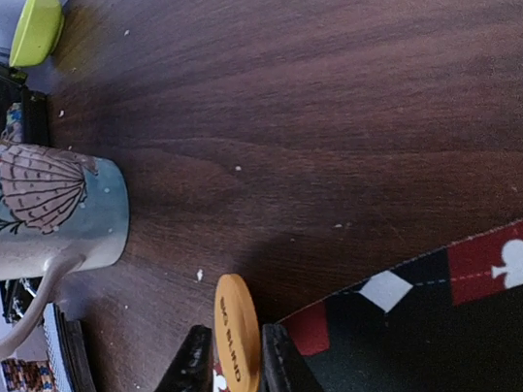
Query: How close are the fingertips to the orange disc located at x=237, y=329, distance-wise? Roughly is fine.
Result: roughly 1 centimetre
